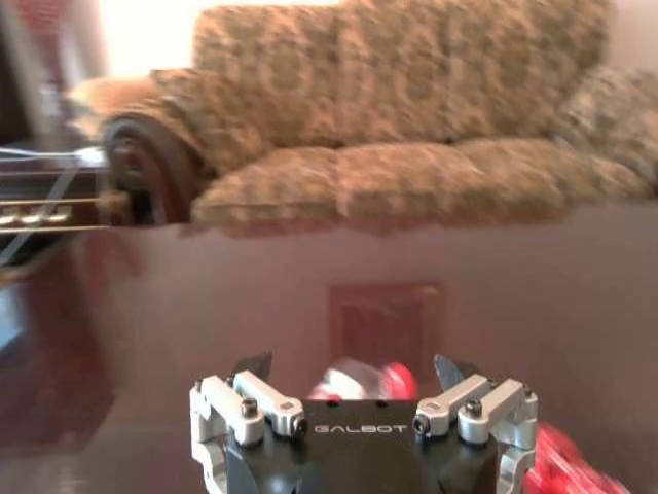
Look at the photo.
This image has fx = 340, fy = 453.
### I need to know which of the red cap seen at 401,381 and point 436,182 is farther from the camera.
point 436,182

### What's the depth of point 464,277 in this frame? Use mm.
approximately 579mm

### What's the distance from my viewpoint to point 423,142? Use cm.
approximately 161.7cm

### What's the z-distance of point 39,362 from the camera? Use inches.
approximately 18.0in

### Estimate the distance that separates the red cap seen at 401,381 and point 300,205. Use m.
approximately 0.855m

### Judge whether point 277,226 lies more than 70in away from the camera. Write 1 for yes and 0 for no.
0

